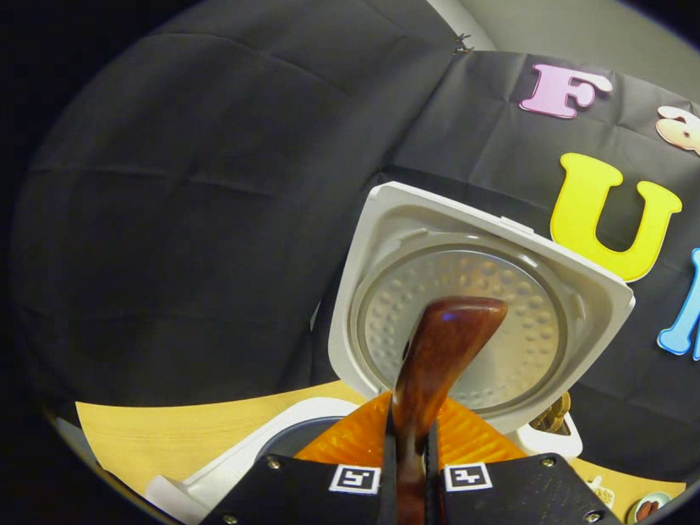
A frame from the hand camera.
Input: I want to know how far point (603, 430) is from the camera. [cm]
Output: 29.6cm
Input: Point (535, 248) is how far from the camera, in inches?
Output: 5.4in
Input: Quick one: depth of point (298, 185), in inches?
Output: 33.8in
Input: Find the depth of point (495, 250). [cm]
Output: 14.9cm
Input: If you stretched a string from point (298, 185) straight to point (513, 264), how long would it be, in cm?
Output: 81.6cm
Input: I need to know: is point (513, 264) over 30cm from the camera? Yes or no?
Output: No
